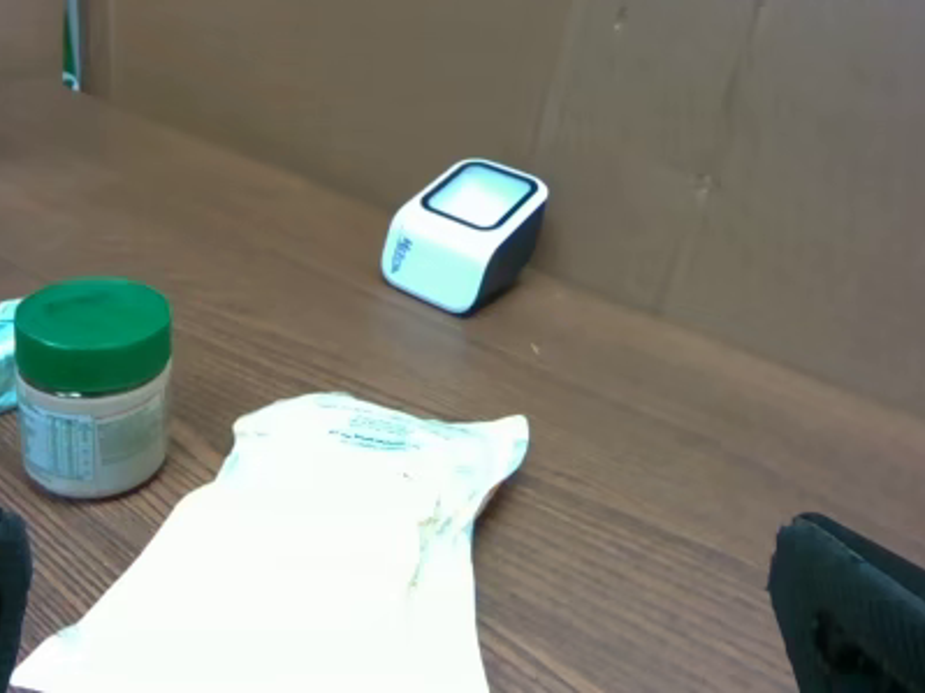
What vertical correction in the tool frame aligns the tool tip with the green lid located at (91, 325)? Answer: down: 8.5 cm
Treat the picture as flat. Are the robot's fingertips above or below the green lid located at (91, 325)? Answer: below
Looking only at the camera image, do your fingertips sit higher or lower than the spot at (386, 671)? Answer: higher
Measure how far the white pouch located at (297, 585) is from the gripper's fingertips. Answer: 21.9 cm
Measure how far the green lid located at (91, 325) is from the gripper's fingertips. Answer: 27.1 cm
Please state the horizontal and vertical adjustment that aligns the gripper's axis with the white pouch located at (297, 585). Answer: left: 4.7 cm; down: 16.0 cm
